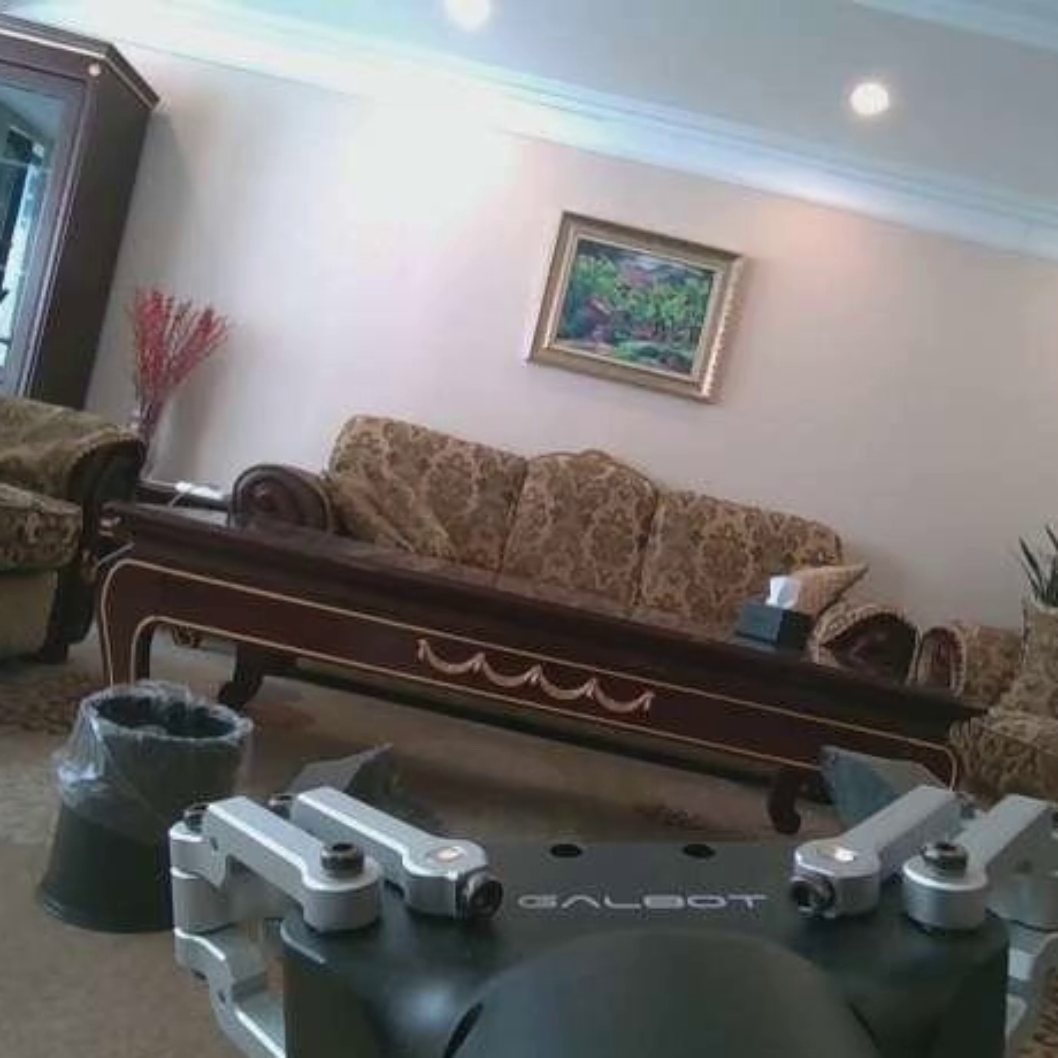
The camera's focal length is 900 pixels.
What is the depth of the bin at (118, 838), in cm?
122.7
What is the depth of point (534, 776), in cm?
244.4
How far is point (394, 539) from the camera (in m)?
3.012
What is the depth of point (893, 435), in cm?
386.9
